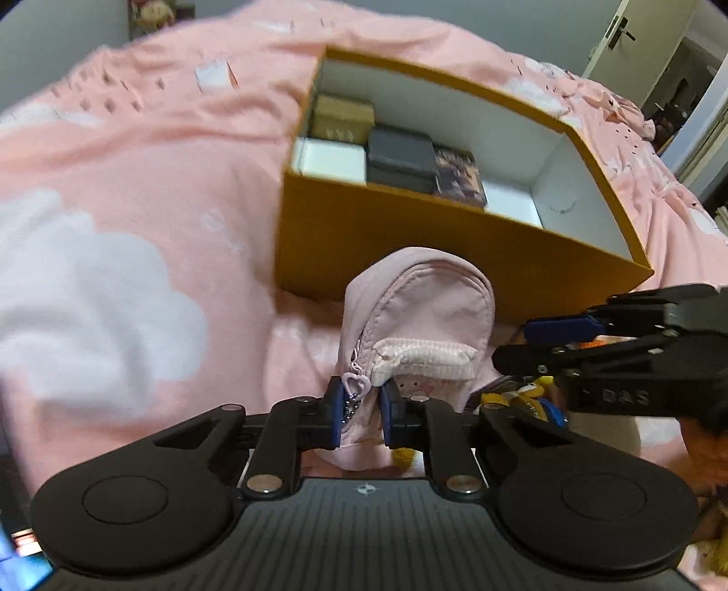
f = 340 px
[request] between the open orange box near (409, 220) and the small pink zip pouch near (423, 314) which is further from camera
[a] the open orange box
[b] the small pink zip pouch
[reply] [a]
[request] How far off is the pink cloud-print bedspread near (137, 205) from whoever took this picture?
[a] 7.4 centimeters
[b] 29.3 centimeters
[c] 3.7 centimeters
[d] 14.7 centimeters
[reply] [d]
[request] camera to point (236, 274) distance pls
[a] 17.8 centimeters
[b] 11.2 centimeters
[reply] [a]
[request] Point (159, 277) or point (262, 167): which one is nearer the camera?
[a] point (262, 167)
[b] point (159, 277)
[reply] [b]
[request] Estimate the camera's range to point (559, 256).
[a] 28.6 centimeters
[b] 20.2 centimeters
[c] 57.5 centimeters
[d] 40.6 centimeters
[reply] [b]
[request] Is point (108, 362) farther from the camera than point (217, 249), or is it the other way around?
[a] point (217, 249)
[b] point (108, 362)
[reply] [a]
